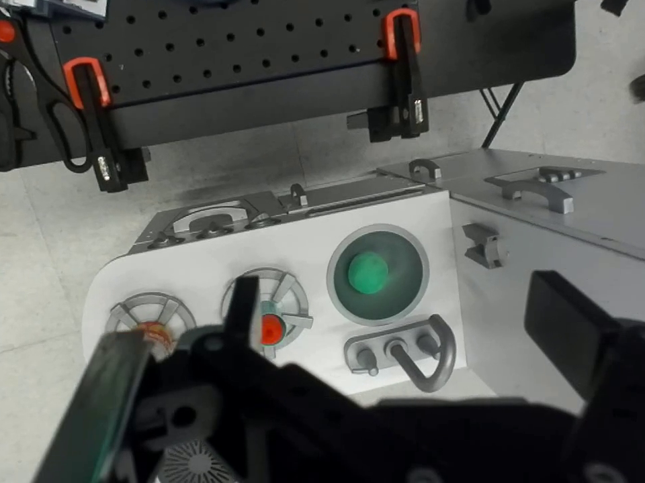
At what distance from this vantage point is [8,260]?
1081 millimetres

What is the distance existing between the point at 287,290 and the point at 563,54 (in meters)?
0.45

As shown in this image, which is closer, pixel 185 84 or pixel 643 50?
pixel 185 84

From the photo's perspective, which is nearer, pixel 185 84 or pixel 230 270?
pixel 185 84

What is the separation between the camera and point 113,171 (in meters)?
0.41

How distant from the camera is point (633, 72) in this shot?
118.2 cm

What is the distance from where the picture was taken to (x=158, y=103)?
409 millimetres

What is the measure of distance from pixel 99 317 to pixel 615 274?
0.64 metres

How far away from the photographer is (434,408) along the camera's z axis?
9.5cm

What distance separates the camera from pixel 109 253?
1.12 meters

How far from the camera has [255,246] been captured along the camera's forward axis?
0.71 metres

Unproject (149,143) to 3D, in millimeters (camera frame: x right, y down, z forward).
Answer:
(-149, -84, 420)

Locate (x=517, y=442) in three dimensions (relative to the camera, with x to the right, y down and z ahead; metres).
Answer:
(0.034, 0.035, 0.087)

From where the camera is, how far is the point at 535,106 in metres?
1.16

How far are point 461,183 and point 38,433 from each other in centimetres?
114.1

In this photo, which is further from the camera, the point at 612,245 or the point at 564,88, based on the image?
the point at 564,88

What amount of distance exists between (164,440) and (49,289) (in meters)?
1.16
